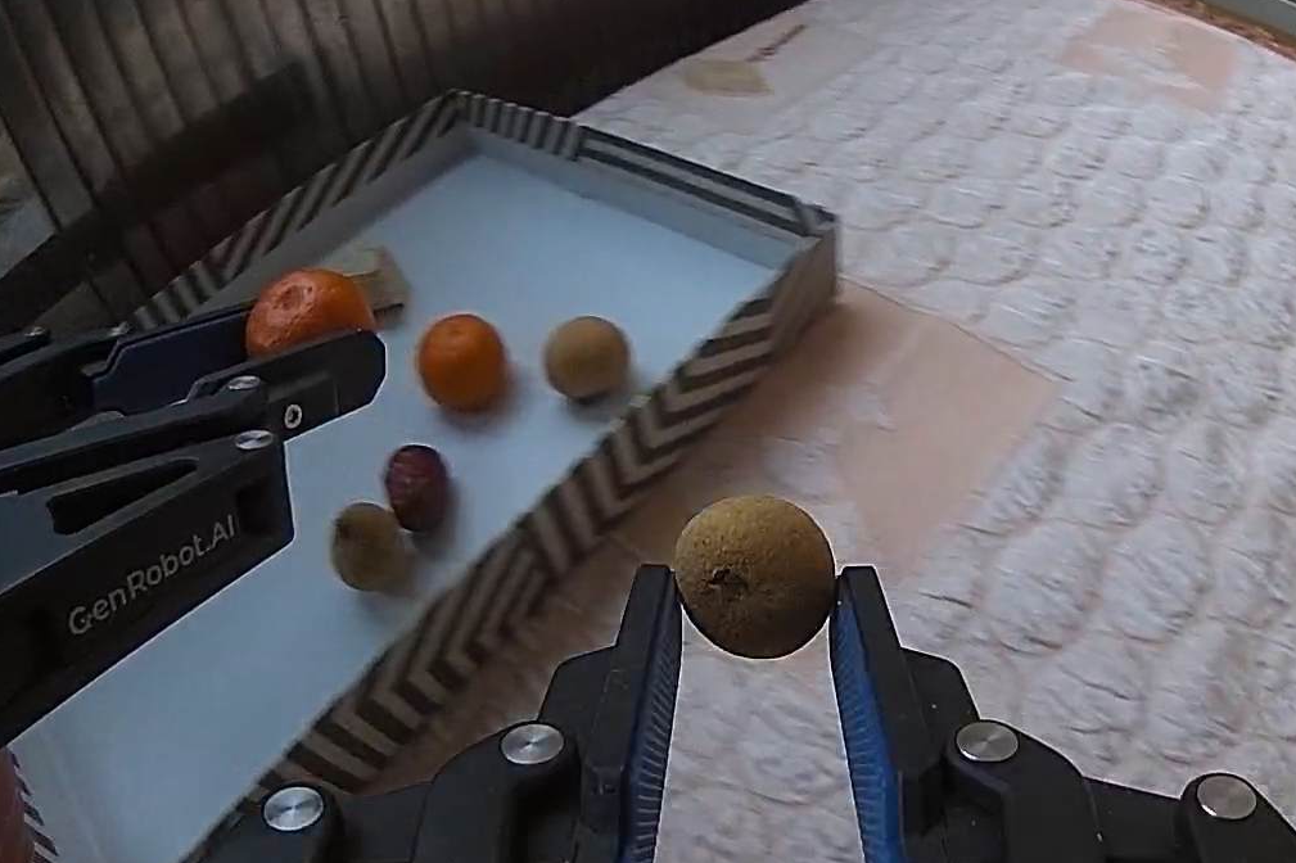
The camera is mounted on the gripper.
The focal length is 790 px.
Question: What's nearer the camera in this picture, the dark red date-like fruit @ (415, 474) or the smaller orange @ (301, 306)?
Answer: the smaller orange

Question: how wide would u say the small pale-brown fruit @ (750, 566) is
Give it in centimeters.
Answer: approximately 2.3 cm

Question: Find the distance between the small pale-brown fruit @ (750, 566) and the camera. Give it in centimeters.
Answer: approximately 11.1 cm

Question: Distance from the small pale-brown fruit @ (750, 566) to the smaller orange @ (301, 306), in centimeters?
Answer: approximately 12.9 cm

